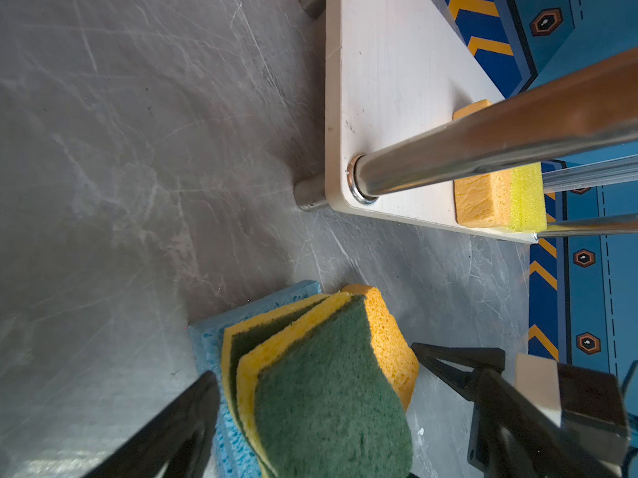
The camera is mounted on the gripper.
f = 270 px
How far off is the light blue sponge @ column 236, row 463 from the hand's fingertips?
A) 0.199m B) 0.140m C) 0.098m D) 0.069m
C

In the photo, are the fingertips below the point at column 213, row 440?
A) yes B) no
B

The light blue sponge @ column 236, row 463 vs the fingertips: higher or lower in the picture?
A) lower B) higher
A

